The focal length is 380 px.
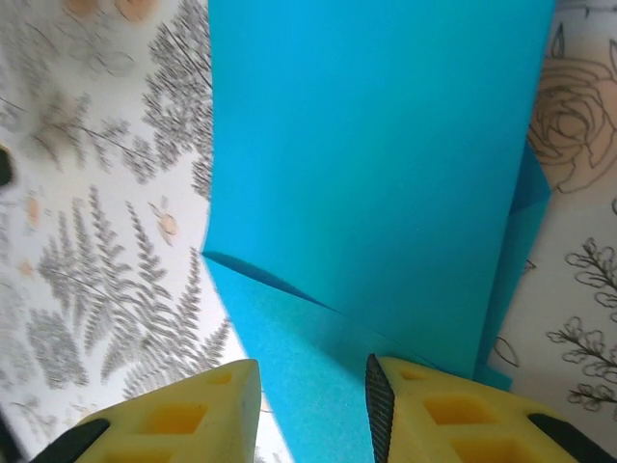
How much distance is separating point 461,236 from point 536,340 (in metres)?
0.027

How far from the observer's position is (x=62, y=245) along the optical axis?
0.199m

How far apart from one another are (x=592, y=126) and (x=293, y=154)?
0.218 feet

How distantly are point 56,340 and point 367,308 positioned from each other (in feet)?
0.699

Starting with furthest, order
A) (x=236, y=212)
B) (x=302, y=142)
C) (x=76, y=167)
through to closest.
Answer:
(x=76, y=167)
(x=236, y=212)
(x=302, y=142)

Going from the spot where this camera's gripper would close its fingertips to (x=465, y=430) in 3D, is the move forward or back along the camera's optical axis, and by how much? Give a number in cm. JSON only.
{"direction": "back", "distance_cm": 3.5}

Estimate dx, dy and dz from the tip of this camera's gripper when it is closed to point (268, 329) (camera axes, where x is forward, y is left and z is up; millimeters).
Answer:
(25, 15, 5)

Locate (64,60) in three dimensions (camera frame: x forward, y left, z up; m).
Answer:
(0.173, 0.115, 0.079)

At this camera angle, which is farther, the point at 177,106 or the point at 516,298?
the point at 177,106

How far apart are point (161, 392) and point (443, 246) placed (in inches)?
2.55

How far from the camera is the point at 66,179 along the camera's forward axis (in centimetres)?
18.7

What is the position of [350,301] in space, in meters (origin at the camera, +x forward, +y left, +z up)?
(0.098, -0.010, -0.018)

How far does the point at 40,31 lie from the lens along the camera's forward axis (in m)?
0.181

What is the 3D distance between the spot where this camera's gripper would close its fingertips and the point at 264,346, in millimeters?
32

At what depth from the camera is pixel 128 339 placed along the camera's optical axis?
17.4 cm

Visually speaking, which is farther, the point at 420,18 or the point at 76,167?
the point at 76,167

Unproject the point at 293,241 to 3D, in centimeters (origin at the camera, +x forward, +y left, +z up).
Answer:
(10.7, 0.5, -0.3)

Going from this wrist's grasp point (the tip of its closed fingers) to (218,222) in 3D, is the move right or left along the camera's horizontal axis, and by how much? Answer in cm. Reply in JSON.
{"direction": "left", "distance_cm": 3.3}

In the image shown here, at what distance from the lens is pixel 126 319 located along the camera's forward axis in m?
0.172

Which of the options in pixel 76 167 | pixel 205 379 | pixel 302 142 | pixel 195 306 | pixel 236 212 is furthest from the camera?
pixel 76 167

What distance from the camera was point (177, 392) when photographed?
7.2 cm

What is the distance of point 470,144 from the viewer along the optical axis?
7.6cm

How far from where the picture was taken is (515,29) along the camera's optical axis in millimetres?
71

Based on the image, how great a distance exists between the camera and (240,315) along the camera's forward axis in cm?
12.6

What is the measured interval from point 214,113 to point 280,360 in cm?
8.1

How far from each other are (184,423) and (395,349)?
50 mm

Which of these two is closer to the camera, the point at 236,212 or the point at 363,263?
the point at 363,263
